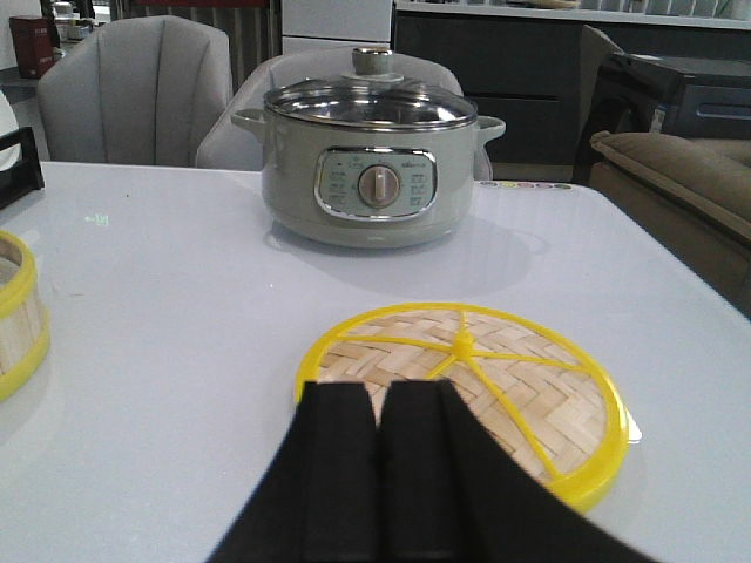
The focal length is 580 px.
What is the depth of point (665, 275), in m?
0.623
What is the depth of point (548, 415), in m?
0.355
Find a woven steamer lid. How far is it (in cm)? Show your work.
Position in the image: (541, 395)
Edges: (333, 328), (626, 444)
Span in the image = sqrt((626 - 333)^2 + (444 - 328)^2) = 315 px
Real span: about 21.6 cm
Distance = focal length * real span / span in the image = 580 * 21.6 / 315 = 39.8 cm
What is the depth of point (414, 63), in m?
1.010
